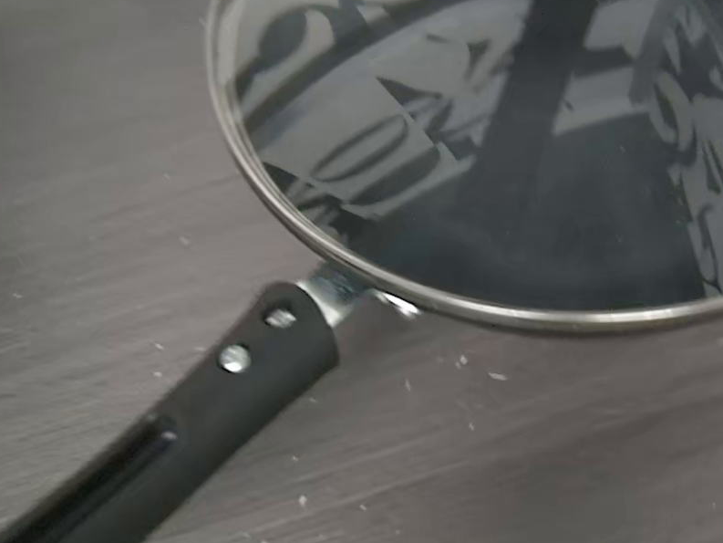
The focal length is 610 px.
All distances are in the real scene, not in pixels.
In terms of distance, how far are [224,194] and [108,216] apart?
67 millimetres

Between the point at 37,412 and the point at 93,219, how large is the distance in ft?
0.35

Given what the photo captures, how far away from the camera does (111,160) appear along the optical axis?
0.40 metres

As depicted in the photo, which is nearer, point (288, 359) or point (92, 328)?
point (288, 359)

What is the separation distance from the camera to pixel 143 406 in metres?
0.30

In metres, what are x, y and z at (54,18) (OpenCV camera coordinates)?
(-0.205, -0.162, 0.502)

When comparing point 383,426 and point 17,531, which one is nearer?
point 17,531

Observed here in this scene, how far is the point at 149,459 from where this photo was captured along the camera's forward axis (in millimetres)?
174

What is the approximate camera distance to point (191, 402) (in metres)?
0.18

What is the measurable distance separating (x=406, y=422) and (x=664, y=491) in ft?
0.35

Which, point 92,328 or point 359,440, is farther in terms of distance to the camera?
point 92,328

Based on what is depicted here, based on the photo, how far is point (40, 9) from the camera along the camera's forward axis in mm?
513

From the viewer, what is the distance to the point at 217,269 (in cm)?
33.5

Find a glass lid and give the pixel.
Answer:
(610,87)

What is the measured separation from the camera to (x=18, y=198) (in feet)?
1.34

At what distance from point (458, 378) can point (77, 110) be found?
30.6cm

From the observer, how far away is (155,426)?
7.05 inches

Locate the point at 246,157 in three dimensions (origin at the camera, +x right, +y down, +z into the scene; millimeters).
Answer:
(-35, -34, 219)
